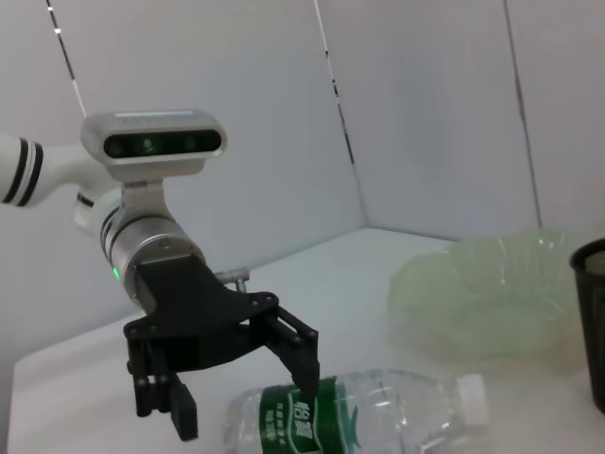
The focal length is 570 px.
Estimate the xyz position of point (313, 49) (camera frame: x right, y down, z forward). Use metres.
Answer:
(0.008, -0.300, 0.965)

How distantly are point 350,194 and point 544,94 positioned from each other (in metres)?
0.46

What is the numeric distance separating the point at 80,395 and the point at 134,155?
38.7 centimetres

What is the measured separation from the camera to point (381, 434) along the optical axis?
1.223 ft

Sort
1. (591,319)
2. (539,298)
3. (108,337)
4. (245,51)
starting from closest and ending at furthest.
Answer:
(591,319), (539,298), (108,337), (245,51)

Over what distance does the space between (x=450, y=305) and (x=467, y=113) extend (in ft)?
0.88

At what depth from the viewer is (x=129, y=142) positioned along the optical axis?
0.34m

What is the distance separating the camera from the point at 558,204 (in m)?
0.64

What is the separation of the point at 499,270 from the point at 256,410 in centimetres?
32.5

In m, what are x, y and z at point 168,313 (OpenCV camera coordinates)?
(-0.077, 0.047, 0.316)

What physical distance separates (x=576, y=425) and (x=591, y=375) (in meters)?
0.04

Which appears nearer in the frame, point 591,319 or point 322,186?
point 591,319

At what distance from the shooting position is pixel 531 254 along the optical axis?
0.59 meters

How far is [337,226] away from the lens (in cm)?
102.5

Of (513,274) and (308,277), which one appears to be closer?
(513,274)

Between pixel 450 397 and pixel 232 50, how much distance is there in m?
0.69

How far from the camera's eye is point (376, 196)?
981mm

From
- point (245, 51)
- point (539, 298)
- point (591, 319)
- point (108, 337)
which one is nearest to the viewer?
point (591, 319)

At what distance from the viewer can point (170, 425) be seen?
514mm

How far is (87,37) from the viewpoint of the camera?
831 mm

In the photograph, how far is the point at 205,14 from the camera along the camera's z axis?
2.925 ft

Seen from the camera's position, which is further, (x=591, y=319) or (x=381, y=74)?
(x=381, y=74)

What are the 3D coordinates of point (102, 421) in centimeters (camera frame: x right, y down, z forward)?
(-19.8, 18.6, 55.6)
